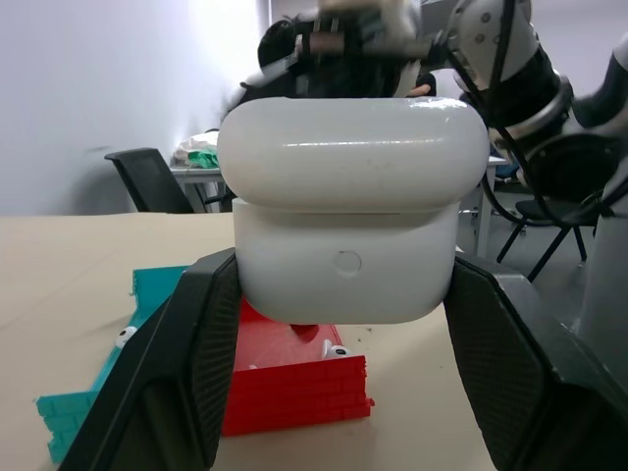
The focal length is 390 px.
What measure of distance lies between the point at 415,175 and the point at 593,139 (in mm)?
304

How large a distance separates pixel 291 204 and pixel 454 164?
3.2 centimetres

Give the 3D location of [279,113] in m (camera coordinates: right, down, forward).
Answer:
(-0.007, -0.024, 0.077)

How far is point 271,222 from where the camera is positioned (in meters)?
0.082

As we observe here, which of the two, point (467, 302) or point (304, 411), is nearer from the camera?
point (467, 302)

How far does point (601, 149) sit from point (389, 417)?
0.854ft

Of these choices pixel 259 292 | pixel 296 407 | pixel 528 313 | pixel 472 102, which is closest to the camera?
pixel 528 313

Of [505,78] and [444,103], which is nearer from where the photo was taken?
[444,103]

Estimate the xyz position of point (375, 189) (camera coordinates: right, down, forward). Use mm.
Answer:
(12, -9, 73)

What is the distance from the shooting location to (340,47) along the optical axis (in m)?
0.187

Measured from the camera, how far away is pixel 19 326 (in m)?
0.341

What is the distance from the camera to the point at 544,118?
0.288 metres

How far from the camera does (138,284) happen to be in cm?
33.1

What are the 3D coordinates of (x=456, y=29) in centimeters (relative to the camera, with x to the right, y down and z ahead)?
(9.4, -13.4, 24.8)

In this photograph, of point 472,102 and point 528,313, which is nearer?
point 528,313

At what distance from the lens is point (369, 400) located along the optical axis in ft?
0.682

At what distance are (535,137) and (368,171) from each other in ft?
0.946

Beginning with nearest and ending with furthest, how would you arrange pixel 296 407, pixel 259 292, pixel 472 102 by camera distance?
1. pixel 259 292
2. pixel 296 407
3. pixel 472 102

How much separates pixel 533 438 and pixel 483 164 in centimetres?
4.9

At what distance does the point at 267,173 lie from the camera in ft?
0.241

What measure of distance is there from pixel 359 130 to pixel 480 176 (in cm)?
2.6

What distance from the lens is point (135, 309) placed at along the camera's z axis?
0.363m

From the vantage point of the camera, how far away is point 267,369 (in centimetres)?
18.8
